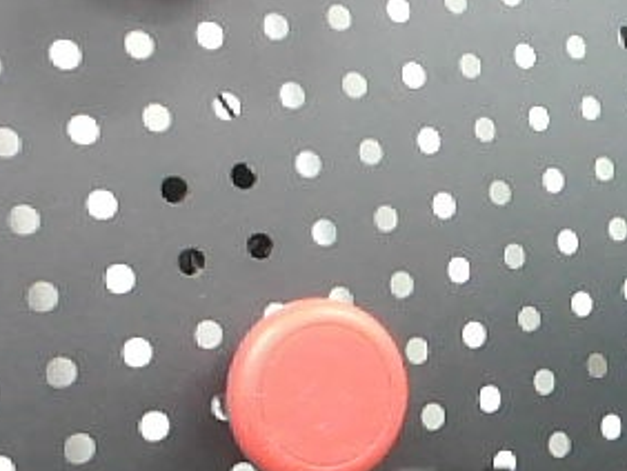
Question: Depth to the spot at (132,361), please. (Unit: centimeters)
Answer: 23.3 centimeters

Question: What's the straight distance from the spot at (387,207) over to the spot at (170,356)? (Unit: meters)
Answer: 0.062 meters

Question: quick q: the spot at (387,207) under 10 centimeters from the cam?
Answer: no

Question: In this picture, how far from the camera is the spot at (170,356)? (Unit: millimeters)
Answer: 236 millimeters

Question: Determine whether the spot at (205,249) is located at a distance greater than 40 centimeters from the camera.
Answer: no

